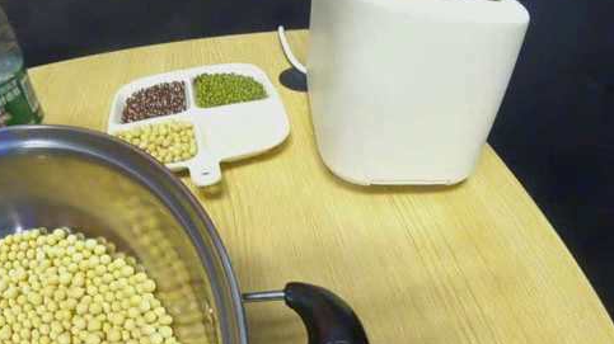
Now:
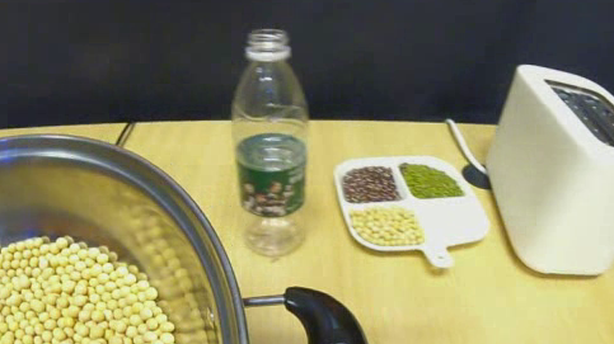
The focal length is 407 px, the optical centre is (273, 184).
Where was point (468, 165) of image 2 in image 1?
[289, 69]
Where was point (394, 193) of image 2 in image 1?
[179, 107]
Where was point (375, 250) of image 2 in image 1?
hidden
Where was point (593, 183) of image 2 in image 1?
[390, 43]
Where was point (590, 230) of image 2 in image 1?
[415, 115]
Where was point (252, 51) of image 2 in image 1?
out of view
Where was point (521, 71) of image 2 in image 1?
out of view
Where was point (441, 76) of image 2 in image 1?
out of view
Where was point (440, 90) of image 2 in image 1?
out of view
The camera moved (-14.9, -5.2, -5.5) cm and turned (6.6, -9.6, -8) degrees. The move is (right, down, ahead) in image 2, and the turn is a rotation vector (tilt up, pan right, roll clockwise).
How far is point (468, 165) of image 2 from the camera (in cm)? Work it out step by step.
In image 1: (289, 69)
Lens distortion: too large to triangulate
Estimated depth ≈ 49.0 cm
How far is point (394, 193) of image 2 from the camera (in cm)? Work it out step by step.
In image 1: (179, 107)
Lens distortion: too large to triangulate
Estimated depth ≈ 43.0 cm
